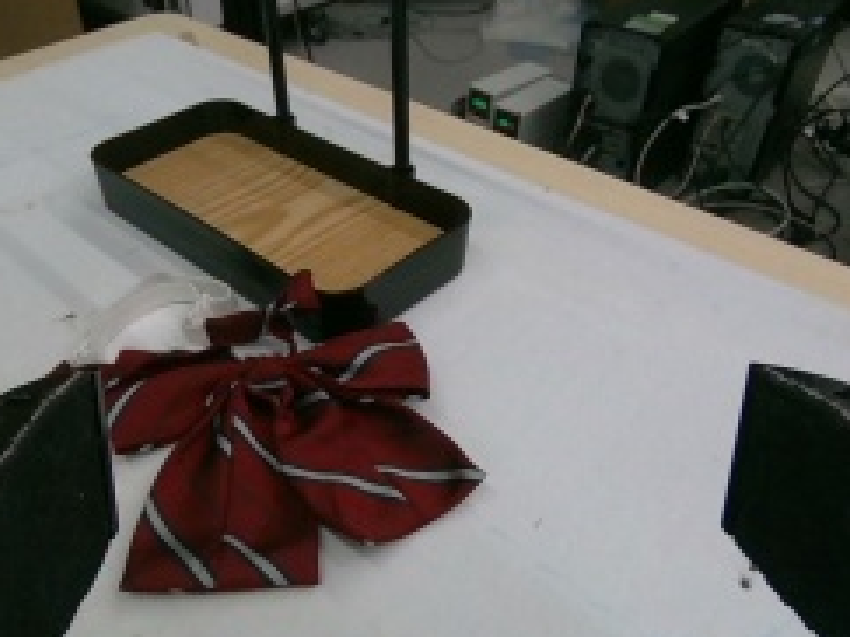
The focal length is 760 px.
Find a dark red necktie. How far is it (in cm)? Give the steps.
Pixel: (306, 453)
Opposite edges: (147, 499), (425, 376)
Apparent size = sqrt((425 - 147)^2 + (499 - 376)^2) = 304 px
True size ≈ 11.0 cm
Distance from the camera = focal length * true size / apparent size = 760 * 11.0 / 304 = 27.5 cm
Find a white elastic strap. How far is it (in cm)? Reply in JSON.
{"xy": [162, 292], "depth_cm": 35.0}
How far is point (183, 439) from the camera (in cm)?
28.1
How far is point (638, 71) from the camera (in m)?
1.427
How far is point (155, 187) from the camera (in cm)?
42.0
